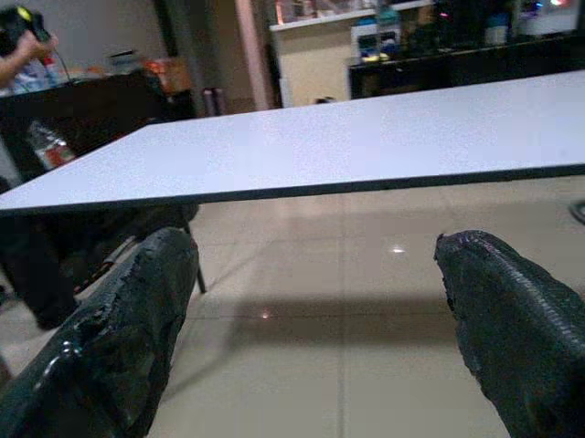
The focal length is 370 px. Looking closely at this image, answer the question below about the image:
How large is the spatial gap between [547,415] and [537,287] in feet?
0.069

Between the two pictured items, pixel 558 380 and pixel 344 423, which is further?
pixel 344 423

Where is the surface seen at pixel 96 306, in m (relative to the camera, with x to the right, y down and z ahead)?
(-0.035, 0.016, 0.065)

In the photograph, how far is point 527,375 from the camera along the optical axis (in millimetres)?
66

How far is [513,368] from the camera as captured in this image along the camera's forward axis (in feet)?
0.233

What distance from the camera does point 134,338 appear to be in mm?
67

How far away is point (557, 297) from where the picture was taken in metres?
0.065

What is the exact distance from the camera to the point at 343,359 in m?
1.010

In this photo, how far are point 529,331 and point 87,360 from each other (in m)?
0.074

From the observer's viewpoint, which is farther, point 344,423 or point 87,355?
point 344,423

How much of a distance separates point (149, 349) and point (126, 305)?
0.42 inches

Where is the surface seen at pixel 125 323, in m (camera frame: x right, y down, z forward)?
(-0.029, 0.019, 0.065)

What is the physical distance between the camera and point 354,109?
899 mm

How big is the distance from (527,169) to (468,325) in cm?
45.7

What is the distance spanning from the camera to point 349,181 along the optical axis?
51.0 centimetres

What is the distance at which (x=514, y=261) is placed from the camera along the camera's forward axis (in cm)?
7.6

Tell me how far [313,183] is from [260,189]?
0.253ft

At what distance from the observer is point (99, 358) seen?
2.37 inches

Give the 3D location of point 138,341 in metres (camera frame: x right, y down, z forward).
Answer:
(-0.028, 0.023, 0.067)

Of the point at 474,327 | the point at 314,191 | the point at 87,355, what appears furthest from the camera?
the point at 314,191

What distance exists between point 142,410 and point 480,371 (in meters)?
0.072

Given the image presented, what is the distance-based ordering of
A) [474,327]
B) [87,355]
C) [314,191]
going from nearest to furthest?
[87,355] < [474,327] < [314,191]

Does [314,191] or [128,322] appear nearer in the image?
[128,322]
